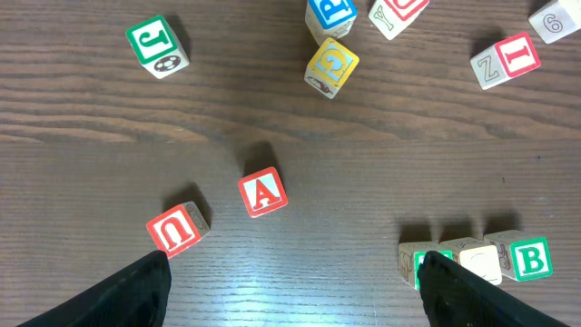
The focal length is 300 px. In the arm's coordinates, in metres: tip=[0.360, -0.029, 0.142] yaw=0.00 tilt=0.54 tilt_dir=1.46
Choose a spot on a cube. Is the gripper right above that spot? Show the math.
Cube: at (333, 63)
Going straight down, the gripper lands at: (279, 218)
Gap right in the image ≈ 0.038 m
Gap up in the image ≈ 0.120 m
Image right, in the arm's axes = (cos(yaw), sin(yaw)) = (cos(0.00), sin(0.00)) = (1.000, 0.000)
Image up, in the arm's axes = (-sin(yaw), cos(yaw)) = (0.000, 1.000)
Move = gap right × image right + gap up × image up = 0.038 × (1.000, 0.000) + 0.120 × (0.000, 1.000) = (0.038, 0.120) m
New position = tip + move = (0.360, -0.029) + (0.038, 0.120) = (0.398, 0.091) m
Distance to move = √(0.038² + 0.120²) = 0.126 m
Lined up (within 0.02 m)? 0.126 ≥ 0.02, so no
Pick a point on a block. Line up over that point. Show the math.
Block: at (152, 37)
Going straight down, the gripper lands at: (279, 218)
Gap right in the image ≈ -0.097 m
Gap up in the image ≈ 0.135 m
Image right, in the arm's axes = (cos(yaw), sin(yaw)) = (cos(0.00), sin(0.00)) = (1.000, 0.000)
Image up, in the arm's axes = (-sin(yaw), cos(yaw)) = (0.000, 1.000)
Move = gap right × image right + gap up × image up = -0.097 × (1.000, 0.000) + 0.135 × (0.000, 1.000) = (-0.097, 0.135) m
New position = tip + move = (0.360, -0.029) + (-0.097, 0.135) = (0.263, 0.106) m
Distance to move = √((-0.097)² + 0.135²) = 0.166 m
Lined up before the move (within 0.02 m)? 0.166 ≥ 0.02, so no
